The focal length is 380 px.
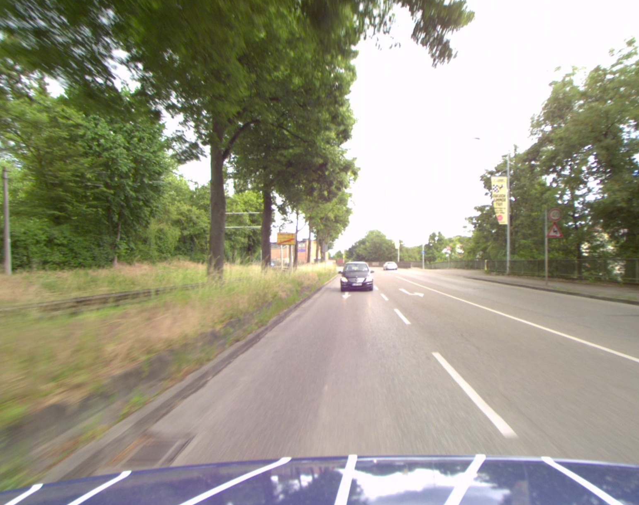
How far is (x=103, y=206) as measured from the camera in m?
25.8

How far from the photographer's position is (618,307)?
431 inches

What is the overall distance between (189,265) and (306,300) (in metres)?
28.0

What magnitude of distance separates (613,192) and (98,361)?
1713 centimetres

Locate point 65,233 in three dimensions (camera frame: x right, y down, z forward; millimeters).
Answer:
(-14782, -1076, 23866)

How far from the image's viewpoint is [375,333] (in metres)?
8.53

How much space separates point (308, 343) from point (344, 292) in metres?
12.5

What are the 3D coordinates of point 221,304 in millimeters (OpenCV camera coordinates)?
(-2067, 1140, 8418)

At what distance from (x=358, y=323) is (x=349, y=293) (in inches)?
381

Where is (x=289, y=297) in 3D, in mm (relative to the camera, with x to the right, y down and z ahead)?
(-973, 1613, 13425)

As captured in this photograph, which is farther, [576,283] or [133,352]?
[576,283]

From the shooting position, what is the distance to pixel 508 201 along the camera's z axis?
27560 mm

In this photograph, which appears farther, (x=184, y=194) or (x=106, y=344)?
(x=184, y=194)

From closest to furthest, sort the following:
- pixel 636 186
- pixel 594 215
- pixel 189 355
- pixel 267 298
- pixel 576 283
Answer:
pixel 189 355 < pixel 267 298 < pixel 636 186 < pixel 594 215 < pixel 576 283

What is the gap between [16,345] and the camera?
388cm

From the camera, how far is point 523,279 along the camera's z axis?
74.9ft

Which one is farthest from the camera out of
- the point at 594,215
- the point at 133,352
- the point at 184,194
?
the point at 184,194

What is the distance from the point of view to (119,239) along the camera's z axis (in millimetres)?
28720

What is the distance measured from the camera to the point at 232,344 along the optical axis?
7.05m

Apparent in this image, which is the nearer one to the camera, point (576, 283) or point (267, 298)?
point (267, 298)

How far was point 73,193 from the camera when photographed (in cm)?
2822

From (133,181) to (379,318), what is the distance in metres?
23.4

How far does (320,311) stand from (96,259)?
2002 centimetres
